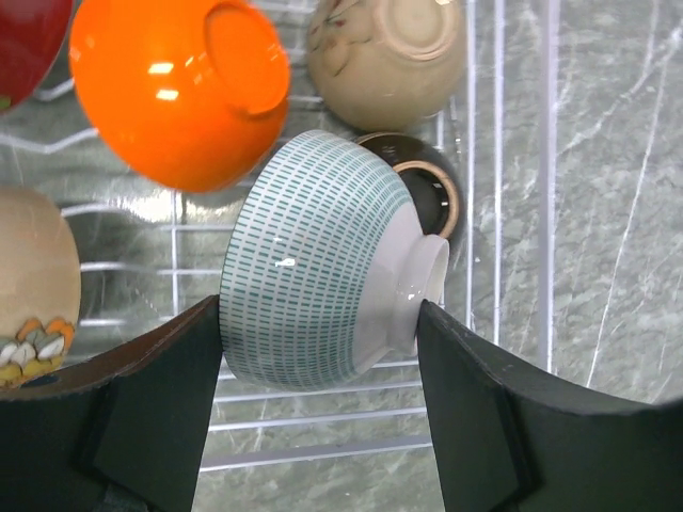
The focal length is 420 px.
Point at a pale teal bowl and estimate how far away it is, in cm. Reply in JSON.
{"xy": [304, 256], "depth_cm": 13.0}
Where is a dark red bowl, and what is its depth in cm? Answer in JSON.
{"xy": [27, 43], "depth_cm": 18.8}
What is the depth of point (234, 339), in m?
0.137
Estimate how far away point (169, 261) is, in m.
0.296
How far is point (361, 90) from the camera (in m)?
0.260
